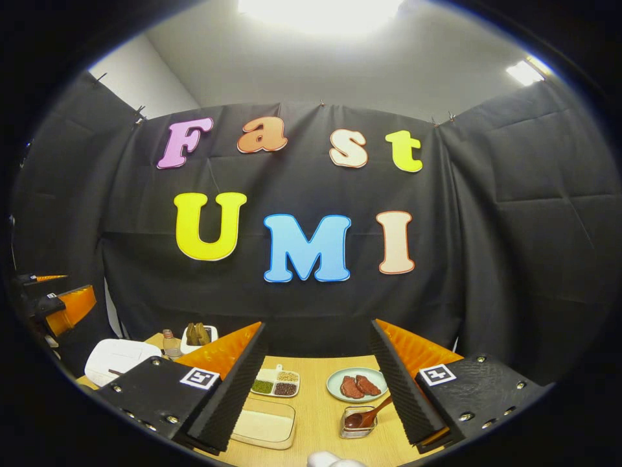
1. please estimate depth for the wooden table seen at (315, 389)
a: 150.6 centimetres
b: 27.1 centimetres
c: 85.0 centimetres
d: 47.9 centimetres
d
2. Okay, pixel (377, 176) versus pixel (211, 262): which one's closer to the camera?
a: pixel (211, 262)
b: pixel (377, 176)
a
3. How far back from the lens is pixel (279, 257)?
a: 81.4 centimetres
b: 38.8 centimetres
a
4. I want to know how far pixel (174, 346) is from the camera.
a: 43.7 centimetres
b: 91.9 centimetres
a
